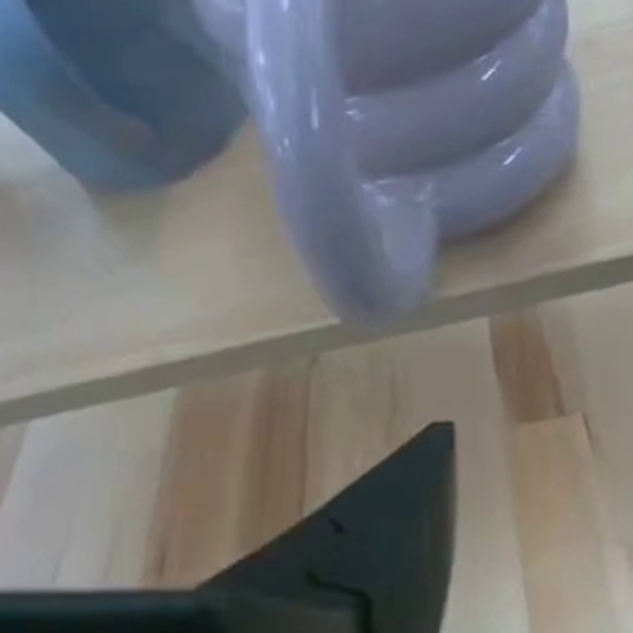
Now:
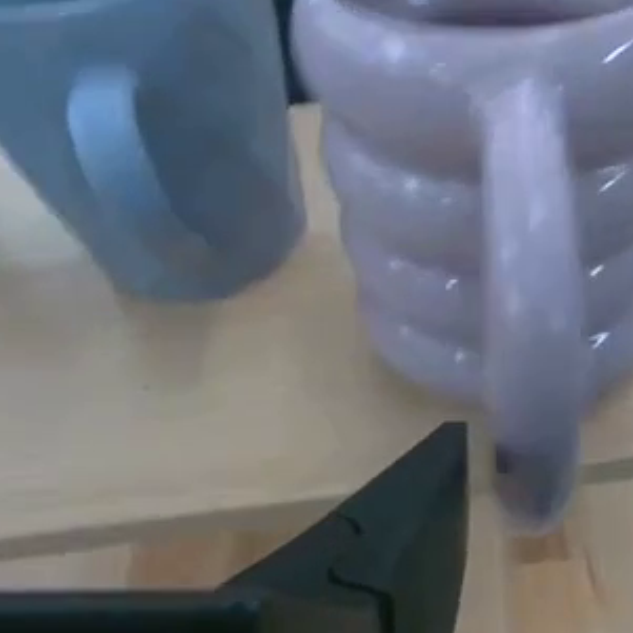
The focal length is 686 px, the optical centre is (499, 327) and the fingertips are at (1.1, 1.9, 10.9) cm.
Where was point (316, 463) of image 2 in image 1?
[261, 310]
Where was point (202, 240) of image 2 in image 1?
[141, 123]
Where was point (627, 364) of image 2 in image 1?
[548, 180]
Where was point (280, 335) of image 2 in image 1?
[228, 207]
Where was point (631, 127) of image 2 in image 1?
out of view
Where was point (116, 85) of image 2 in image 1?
out of view
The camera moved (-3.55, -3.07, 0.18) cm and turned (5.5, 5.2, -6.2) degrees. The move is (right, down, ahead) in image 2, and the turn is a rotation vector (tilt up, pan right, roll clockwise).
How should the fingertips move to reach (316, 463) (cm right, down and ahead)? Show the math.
Match in image 1: (261, 310)
Lens distortion: small
Corrected for the turn = (261, 310) rotated by (-5.5, -5.2, 6.2) degrees = (189, 346)
Shift in x = 189 − 316 = -127 px
Pixels from centre = 189 − 499 = -310 px
Depth = (focal length × move right − pixels from centre × move ahead) ÷ shift = (686 × (-3.55) − (-310) × 0.18) ÷ (-127) = (-2435.3 − (-55.8)) ÷ (-127) = -2379.5 ÷ (-127) = 18.7 cm
Right of the camera = (x − centre x) × depth ÷ focal length = (316 − 499) × 18.7 ÷ 686 = -5.0 cm
Down from the camera = (y − centre y) × depth ÷ focal length = (463 − 327) × 18.7 ÷ 686 = 3.7 cm
Offset = (right, down, depth) − fingertips = (-5.0, 3.7, 18.7) − (1.1, 1.9, 10.9) = (-6.1, 1.8, 7.8) cm
If I closed now, would that point be between the fingertips? no
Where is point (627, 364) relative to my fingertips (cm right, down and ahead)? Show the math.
Match in image 1: (548, 180)
Lens distortion: small
Corrected for the turn = (548, 180) rotated by (-5.5, -5.2, 6.2) degrees = (497, 251)
Shift in x = 497 − 627 = -130 px
Pixels from centre = 497 − 499 = -2 px
Depth = (focal length × move right − pixels from centre × move ahead) ÷ shift = (686 × (-3.55) − (-2) × 0.18) ÷ (-130) = (-2435.3 − (-0.36)) ÷ (-130) = -2434.94 ÷ (-130) = 18.7 cm
Right of the camera = (x − centre x) × depth ÷ focal length = (627 − 499) × 18.7 ÷ 686 = 3.5 cm
Down from the camera = (y − centre y) × depth ÷ focal length = (364 − 327) × 18.7 ÷ 686 = 1.0 cm
Offset = (right, down, depth) − fingertips = (3.5, 1.0, 18.7) − (1.1, 1.9, 10.9) = (2.4, -0.9, 7.8) cm
If I closed now, would that point be between the fingertips? no
